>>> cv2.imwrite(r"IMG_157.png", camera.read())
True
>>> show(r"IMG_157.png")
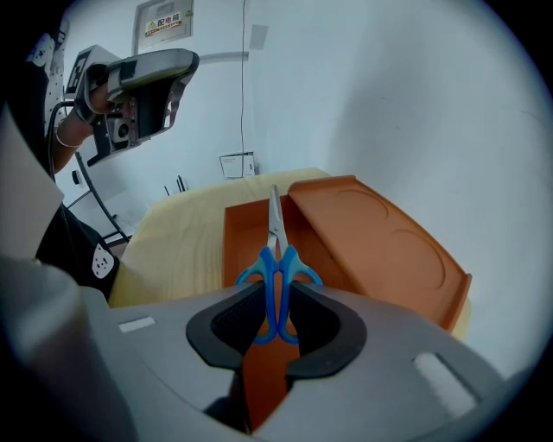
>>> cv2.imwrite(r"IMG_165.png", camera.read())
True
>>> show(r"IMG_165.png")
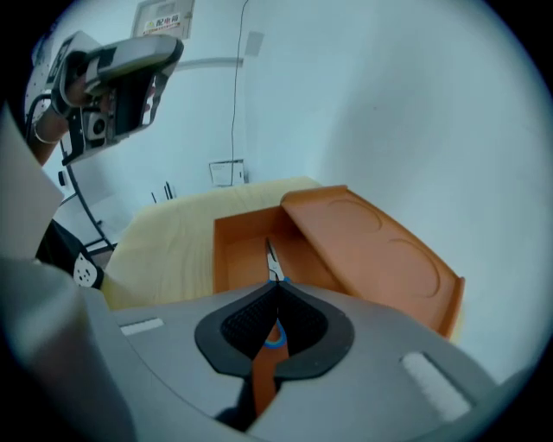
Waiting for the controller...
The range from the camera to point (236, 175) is 1079 mm.
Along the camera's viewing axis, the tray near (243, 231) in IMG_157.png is 225 mm out.
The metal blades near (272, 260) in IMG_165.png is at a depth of 186 mm.
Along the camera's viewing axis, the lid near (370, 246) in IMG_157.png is 117 mm out.
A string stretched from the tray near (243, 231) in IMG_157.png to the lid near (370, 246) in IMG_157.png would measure 190 mm.
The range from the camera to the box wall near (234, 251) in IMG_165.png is 200 mm.
